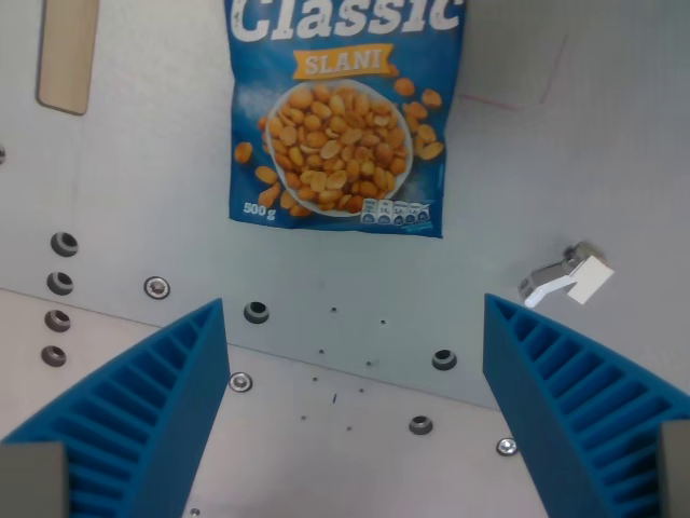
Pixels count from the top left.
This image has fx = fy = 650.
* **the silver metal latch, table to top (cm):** 2.4
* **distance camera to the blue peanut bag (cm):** 37.0
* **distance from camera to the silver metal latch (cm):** 42.1
